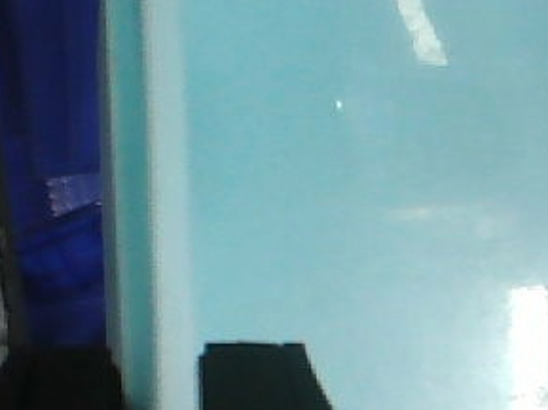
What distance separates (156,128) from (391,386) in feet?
0.329

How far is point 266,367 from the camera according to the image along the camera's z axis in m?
0.102

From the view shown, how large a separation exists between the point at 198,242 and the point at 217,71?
0.151 feet

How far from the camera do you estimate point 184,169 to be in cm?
13.8

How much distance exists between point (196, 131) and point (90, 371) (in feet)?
0.444

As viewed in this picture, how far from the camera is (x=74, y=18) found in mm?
427

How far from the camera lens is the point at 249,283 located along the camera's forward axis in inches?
8.61

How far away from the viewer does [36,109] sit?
52.4cm

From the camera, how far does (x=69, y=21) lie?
429mm

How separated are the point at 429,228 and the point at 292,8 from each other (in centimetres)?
6.6

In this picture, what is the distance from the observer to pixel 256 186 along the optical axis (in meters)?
0.228

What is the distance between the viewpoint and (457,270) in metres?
0.221

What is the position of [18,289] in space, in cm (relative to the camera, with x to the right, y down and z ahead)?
(-13.0, 4.4, 47.2)

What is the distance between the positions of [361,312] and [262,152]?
4.5 centimetres

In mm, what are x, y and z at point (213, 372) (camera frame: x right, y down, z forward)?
(-7, 18, 101)

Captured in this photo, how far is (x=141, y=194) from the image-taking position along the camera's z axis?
13.1cm

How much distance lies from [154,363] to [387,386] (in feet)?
0.367

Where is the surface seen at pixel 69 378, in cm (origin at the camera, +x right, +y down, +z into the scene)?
(-2.3, 1.9, 10.4)
